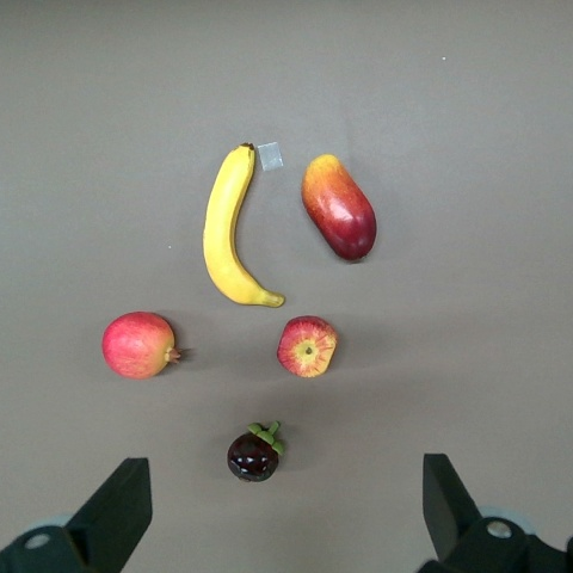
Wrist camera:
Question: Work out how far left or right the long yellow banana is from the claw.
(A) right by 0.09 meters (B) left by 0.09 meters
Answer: (B) left by 0.09 meters

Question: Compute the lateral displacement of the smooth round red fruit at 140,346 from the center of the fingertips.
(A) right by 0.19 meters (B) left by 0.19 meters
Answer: (B) left by 0.19 meters

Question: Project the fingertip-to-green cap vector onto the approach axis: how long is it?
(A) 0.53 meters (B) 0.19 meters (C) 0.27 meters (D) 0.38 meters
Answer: (D) 0.38 meters

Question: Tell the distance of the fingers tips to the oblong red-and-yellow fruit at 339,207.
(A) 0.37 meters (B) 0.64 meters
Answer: (A) 0.37 meters

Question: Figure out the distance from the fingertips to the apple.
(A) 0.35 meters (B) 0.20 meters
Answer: (A) 0.35 meters

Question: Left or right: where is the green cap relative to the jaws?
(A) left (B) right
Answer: (A) left

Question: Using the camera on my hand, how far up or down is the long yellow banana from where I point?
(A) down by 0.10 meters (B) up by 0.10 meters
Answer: (B) up by 0.10 meters

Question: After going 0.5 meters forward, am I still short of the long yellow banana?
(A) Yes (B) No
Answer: (B) No

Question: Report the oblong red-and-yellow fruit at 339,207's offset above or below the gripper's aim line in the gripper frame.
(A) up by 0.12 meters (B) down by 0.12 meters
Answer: (A) up by 0.12 meters

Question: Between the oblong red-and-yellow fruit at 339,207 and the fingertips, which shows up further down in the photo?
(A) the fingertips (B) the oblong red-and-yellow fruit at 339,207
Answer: (A) the fingertips

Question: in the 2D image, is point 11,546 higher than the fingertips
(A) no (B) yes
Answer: (A) no

